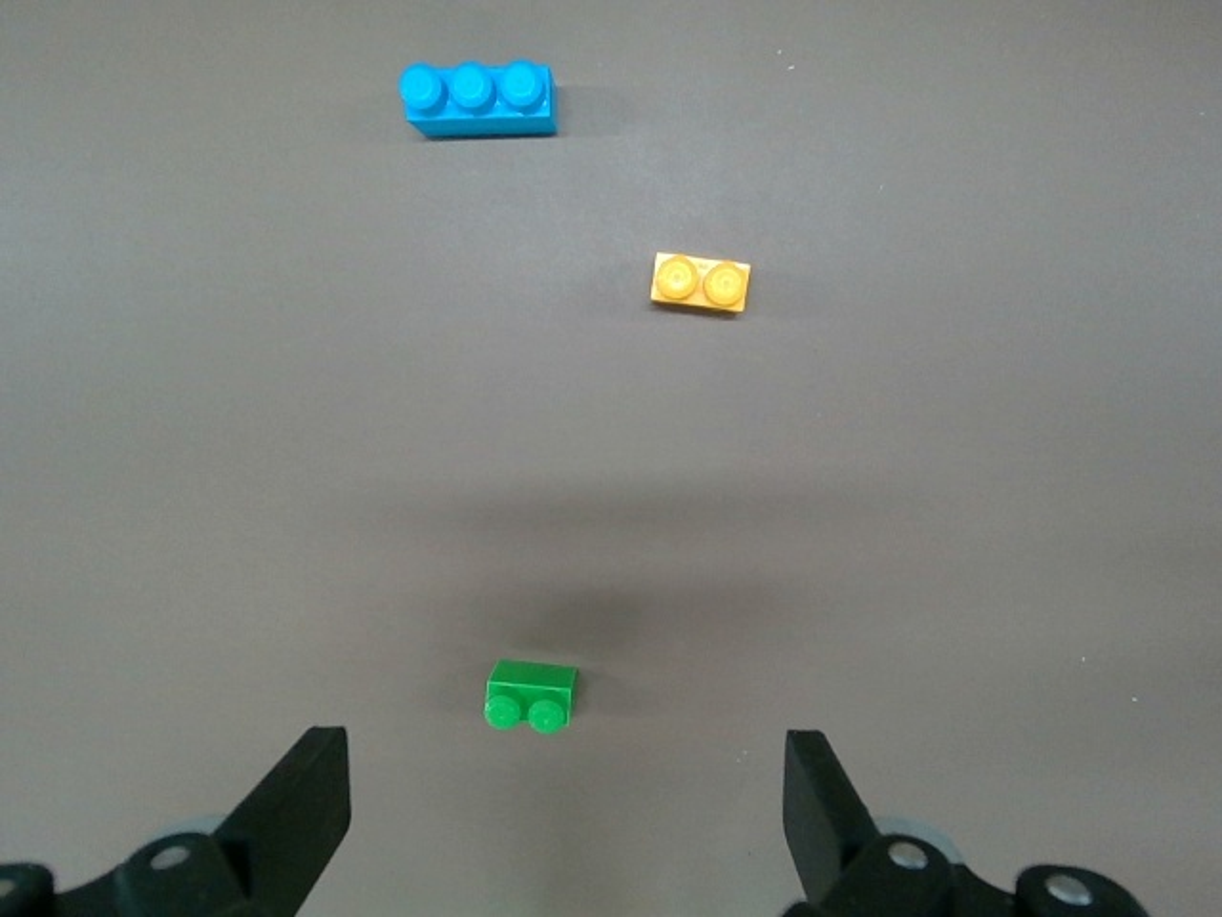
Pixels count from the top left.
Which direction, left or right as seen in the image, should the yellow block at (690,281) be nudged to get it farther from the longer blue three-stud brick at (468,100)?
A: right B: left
A
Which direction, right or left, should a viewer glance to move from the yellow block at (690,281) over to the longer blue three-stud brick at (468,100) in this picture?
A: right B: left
B
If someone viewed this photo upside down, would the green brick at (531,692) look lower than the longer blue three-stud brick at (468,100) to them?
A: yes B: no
B
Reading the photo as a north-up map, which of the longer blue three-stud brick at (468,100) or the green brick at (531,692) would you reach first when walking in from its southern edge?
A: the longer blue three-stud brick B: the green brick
B
